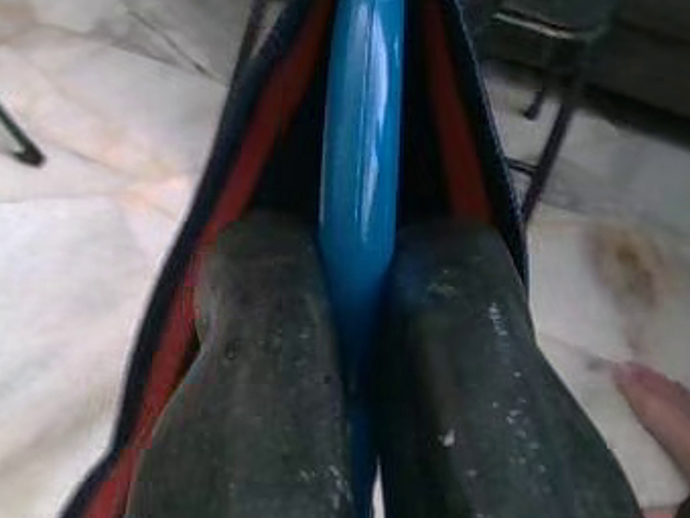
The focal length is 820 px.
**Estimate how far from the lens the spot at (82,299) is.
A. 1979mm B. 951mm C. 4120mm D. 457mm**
B.

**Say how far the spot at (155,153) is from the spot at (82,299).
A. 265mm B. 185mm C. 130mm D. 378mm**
A.

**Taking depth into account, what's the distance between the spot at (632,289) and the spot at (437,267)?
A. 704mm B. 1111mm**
B.

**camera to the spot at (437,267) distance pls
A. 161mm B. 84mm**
B.

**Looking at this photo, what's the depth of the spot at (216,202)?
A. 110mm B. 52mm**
A.

